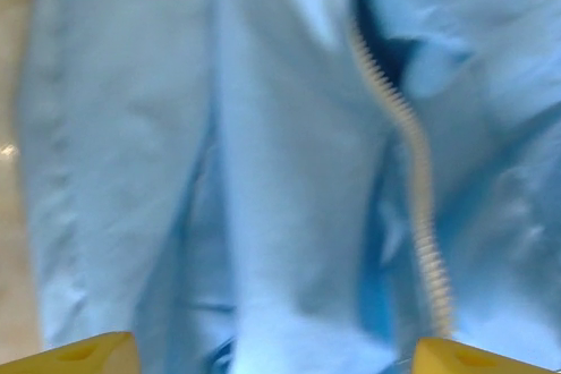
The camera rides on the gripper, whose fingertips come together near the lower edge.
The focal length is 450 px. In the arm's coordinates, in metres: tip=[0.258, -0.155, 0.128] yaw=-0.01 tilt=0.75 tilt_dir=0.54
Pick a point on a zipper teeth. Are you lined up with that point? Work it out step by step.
Zipper teeth: at (432, 268)
Spot straight below the gripper: (120, 268)
Offset right in the image: about 0.087 m
Offset up in the image: about 0.002 m
Image right, in the arm's axes = (cos(yaw), sin(yaw)) = (cos(-0.01), sin(-0.01)) = (1.000, -0.010)
Image up, in the arm's axes = (-sin(yaw), cos(yaw)) = (0.010, 1.000)
Move = offset right * image right + offset up * image up = 0.087 * (1.000, -0.010) + 0.002 * (0.010, 1.000) = (0.087, 0.001) m
New position = tip + move = (0.258, -0.155) + (0.087, 0.001) = (0.345, -0.154) m
Distance to move = sqrt(0.087^2 + 0.001^2) = 0.087 m
Lined up (within 0.02 m)? 0.087 >= 0.02, so no
